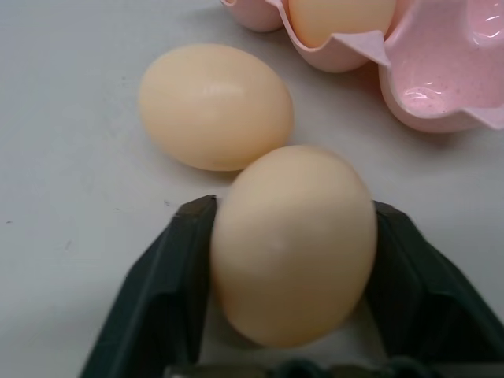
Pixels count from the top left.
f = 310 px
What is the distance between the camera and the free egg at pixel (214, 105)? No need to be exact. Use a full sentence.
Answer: The free egg at pixel (214, 105) appears at a camera distance of 8 centimeters.
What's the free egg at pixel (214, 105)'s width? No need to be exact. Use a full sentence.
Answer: From the image, the width of the free egg at pixel (214, 105) is estimated at 5 centimeters.
